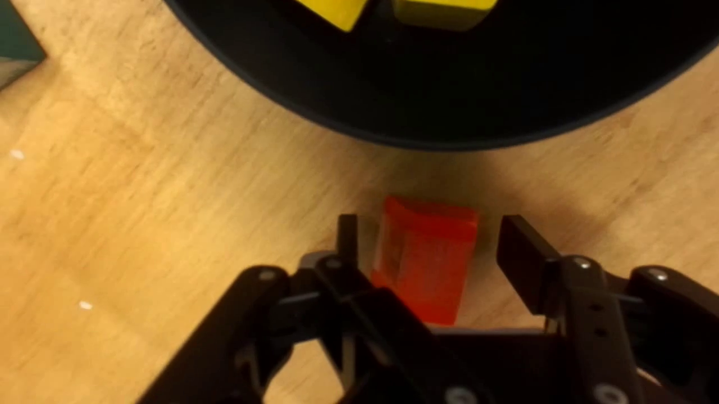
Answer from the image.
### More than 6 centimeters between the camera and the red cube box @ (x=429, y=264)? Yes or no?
Yes

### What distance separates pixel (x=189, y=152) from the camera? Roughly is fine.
17 centimeters

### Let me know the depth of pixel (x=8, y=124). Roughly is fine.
18 centimeters

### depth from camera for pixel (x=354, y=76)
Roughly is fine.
14 centimeters

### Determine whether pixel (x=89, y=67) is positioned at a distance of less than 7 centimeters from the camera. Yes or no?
No

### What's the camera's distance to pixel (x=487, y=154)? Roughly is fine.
17 centimeters

